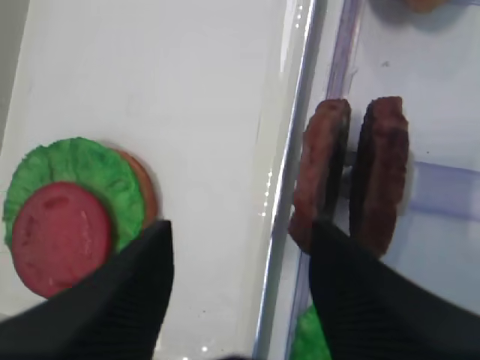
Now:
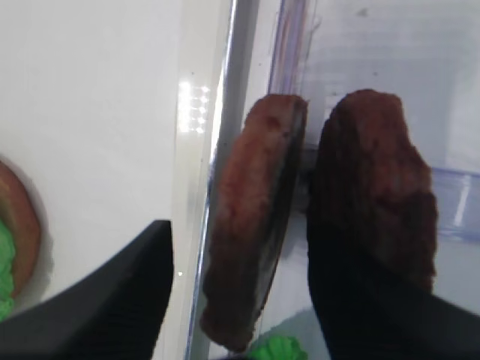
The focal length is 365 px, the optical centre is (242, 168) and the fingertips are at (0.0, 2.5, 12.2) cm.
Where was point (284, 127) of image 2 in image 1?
[339, 110]
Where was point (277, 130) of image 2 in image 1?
[335, 110]
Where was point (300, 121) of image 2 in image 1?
[346, 121]
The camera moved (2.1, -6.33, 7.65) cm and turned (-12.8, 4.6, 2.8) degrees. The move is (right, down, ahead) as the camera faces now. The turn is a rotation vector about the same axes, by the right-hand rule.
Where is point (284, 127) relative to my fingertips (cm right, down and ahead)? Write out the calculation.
Same point in image 1: (339, 110)
Lens distortion: small
With the camera's turn undone = (339, 110) rotated by (12.8, -4.6, -2.8) degrees = (308, 19)
Disparity in y = 19 - 127 = -108 px
Pixels from centre = 19 - 168 = -149 px
Depth = (focal length × move down - pixels from centre × move ahead) / disparity = (365 × (-6.33) - (-149) × 7.65) / (-108) = (-2310.45 - (-1139.85)) / (-108) = -1170.6 / (-108) = 10.8 cm
Right of the camera = (x - centre x) × depth / focal length = (284 - 242) × 10.8 / 365 = 1.2 cm
Down from the camera = (y - centre y) × depth / focal length = (127 - 168) × 10.8 / 365 = -1.2 cm
From the fingertips = (right, down, depth) - fingertips = (1.2, -1.2, 10.8) - (0.0, 2.5, 12.2) = (1.2, -3.7, -1.4) cm
Between the fingers? no
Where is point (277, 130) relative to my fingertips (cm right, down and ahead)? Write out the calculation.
Same point in image 1: (335, 110)
Lens distortion: small
With the camera's turn undone = (335, 110) rotated by (12.8, -4.6, -2.8) degrees = (304, 20)
Disparity in y = 20 - 130 = -110 px
Pixels from centre = 20 - 168 = -148 px
Depth = (focal length × move down - pixels from centre × move ahead) / disparity = (365 × (-6.33) - (-148) × 7.65) / (-110) = (-2310.45 - (-1132.2)) / (-110) = -1178.25 / (-110) = 10.7 cm
Right of the camera = (x - centre x) × depth / focal length = (277 - 242) × 10.7 / 365 = 1.0 cm
Down from the camera = (y - centre y) × depth / focal length = (130 - 168) × 10.7 / 365 = -1.1 cm
From the fingertips = (right, down, depth) - fingertips = (1.0, -1.1, 10.7) - (0.0, 2.5, 12.2) = (1.0, -3.6, -1.5) cm
Between the fingers? no
